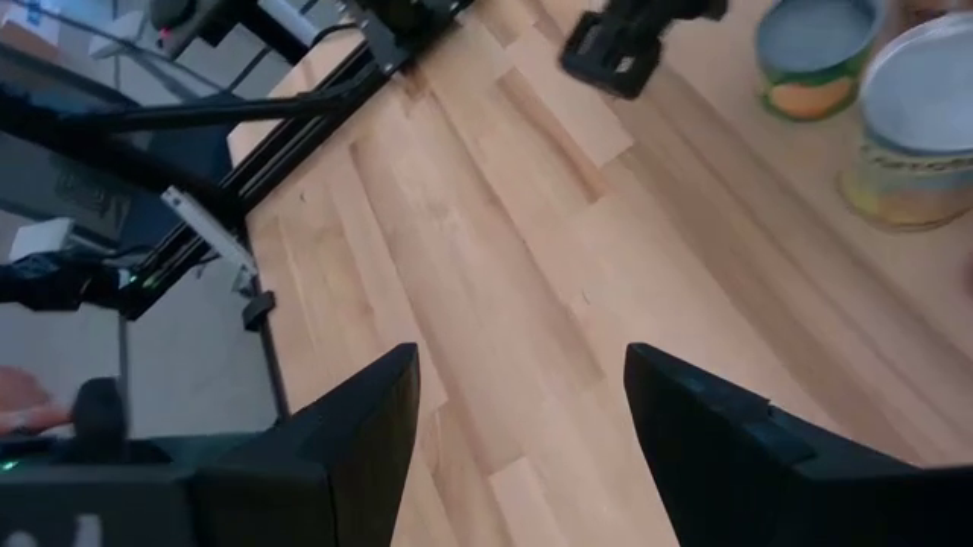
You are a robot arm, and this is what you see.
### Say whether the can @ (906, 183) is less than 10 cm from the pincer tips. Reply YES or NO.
NO.

